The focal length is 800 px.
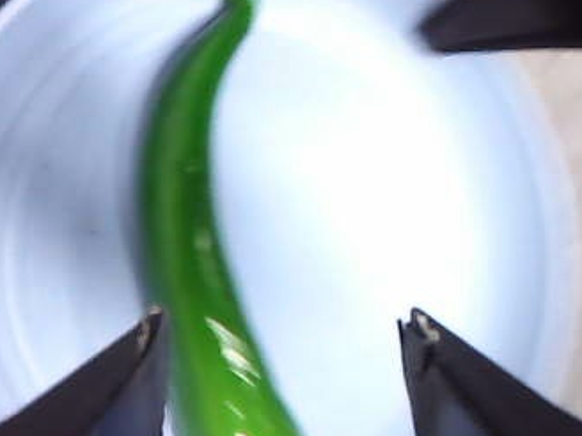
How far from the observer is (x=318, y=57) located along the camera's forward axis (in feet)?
1.109

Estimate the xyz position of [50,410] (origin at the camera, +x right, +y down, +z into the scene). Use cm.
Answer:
(-2.9, 2.3, 9.7)

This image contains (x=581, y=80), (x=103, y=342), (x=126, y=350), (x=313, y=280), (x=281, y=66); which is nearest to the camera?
(x=126, y=350)

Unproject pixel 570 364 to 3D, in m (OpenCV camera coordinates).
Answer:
(0.126, 0.066, 0.368)

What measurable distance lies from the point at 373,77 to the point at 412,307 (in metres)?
0.099

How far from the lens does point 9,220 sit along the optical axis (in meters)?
0.267

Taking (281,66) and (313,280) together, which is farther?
(281,66)

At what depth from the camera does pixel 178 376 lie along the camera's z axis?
0.255 metres

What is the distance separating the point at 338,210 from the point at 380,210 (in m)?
0.022

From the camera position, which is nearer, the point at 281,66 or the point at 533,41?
the point at 533,41

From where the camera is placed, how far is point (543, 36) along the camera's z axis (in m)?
0.233

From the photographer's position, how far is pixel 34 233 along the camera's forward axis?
0.890ft

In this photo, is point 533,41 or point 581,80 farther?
point 581,80

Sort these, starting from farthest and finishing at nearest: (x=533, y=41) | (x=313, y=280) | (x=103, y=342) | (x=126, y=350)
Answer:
(x=313, y=280) → (x=103, y=342) → (x=533, y=41) → (x=126, y=350)

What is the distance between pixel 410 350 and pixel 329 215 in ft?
0.654

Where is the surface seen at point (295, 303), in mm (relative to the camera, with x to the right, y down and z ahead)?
(2, 33, 308)

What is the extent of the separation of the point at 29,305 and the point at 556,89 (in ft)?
0.892

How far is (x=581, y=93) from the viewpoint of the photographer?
1.324ft

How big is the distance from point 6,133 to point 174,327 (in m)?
0.088

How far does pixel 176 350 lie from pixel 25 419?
161mm

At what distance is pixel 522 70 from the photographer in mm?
396

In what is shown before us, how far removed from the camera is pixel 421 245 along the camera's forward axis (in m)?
0.346

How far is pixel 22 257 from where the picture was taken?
10.52 inches
